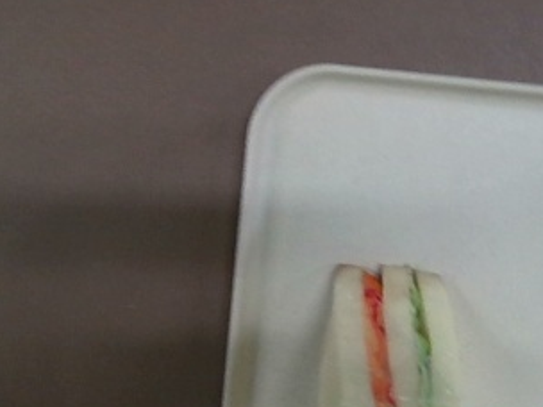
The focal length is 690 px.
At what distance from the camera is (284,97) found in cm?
30.3

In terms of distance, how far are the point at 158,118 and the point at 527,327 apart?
0.623 feet

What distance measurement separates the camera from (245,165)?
0.304 meters

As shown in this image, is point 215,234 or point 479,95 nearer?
point 479,95

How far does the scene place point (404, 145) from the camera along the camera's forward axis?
301 mm

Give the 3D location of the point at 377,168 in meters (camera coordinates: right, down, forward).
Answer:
(0.047, -0.015, 0.303)

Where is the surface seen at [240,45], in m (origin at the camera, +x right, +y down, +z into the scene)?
(-0.013, -0.070, 0.309)

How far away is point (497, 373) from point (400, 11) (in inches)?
6.53

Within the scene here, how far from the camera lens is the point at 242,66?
1.015 feet

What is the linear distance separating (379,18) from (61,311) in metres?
0.199

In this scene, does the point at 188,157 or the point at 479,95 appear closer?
the point at 479,95

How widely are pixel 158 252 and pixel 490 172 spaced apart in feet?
0.504

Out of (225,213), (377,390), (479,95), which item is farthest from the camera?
(225,213)

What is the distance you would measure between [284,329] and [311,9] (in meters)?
0.143

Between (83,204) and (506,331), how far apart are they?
201mm

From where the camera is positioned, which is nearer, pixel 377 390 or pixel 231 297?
pixel 377 390

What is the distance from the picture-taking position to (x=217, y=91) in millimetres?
312

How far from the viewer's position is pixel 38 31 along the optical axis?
0.321 metres

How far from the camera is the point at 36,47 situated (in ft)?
1.056

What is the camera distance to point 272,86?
30.8 cm

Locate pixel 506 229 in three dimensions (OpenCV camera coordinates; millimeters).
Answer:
(103, 11, 298)

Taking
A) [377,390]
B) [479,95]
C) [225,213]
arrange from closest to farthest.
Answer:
[377,390]
[479,95]
[225,213]

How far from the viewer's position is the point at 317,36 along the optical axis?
304 millimetres
